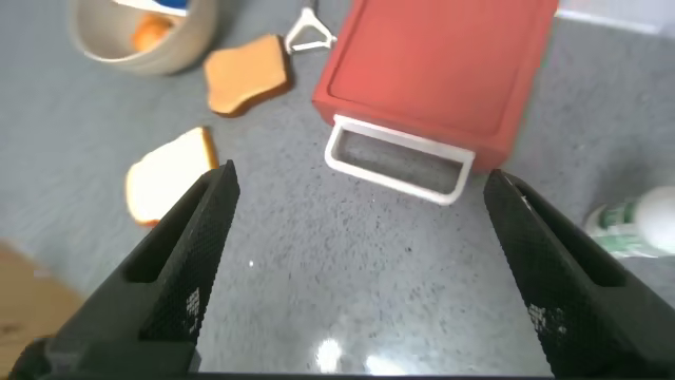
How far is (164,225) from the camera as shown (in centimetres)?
8.9

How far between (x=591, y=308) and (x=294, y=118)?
406 mm

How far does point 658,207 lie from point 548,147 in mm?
138

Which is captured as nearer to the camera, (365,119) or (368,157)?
(365,119)

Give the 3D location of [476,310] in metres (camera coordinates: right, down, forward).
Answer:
(0.144, 0.119, 0.347)

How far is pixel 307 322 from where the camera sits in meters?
0.386

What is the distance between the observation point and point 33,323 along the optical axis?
0.440 m

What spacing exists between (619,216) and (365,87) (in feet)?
0.815

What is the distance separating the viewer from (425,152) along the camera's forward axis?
1.289ft

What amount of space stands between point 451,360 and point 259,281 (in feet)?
0.745

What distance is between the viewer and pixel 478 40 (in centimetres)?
32.7

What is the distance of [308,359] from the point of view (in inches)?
14.87

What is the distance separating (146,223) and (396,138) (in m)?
0.342

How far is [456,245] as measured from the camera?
0.364 meters

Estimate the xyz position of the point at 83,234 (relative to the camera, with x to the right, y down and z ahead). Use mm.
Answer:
(-364, 59, 491)

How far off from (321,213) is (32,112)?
1.798ft

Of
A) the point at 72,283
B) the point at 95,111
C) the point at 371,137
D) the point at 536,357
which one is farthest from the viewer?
the point at 95,111

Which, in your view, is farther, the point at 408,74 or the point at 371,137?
the point at 371,137

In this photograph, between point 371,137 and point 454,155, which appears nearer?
point 454,155

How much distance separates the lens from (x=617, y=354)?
6.5 cm

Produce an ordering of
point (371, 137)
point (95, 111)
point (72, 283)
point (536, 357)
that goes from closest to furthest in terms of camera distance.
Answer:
1. point (536, 357)
2. point (371, 137)
3. point (72, 283)
4. point (95, 111)

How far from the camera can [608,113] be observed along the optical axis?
0.356m

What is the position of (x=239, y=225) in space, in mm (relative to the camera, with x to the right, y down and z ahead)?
(-120, 40, 432)
